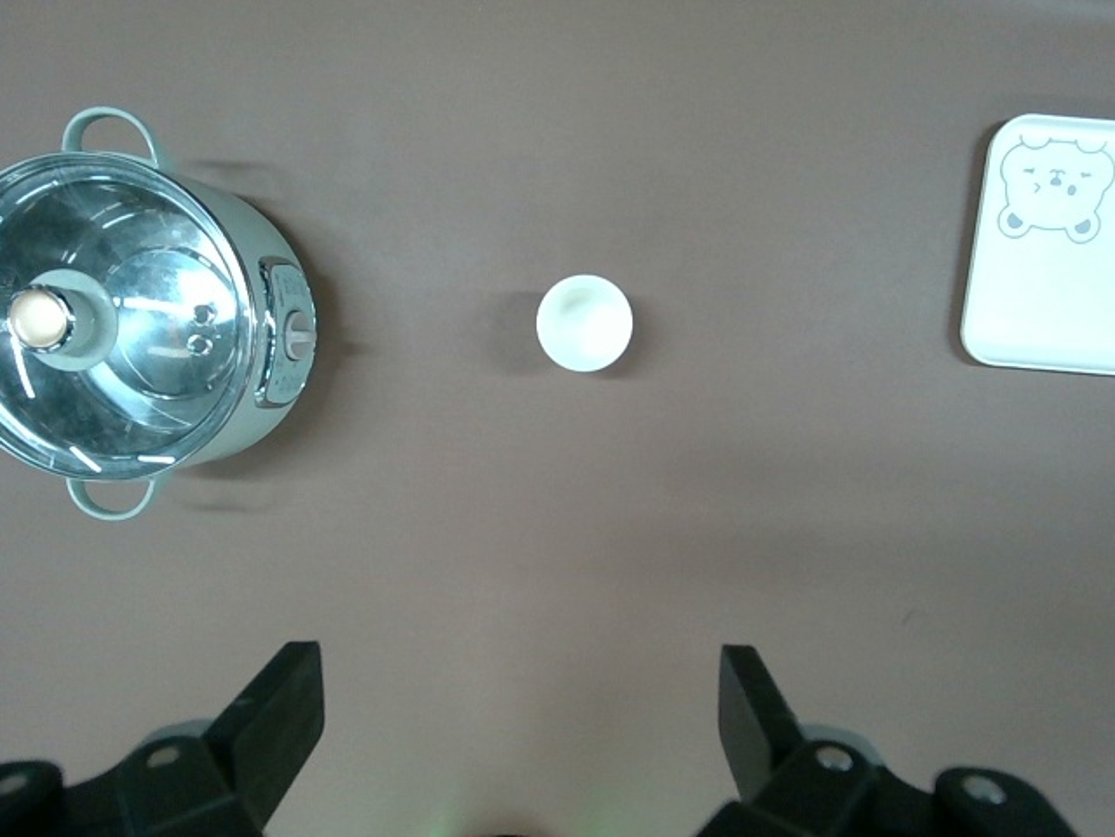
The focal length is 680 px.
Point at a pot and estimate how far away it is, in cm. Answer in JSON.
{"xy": [140, 340], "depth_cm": 57.1}
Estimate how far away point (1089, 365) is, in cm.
61.8
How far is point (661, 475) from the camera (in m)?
0.643
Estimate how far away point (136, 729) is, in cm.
67.8
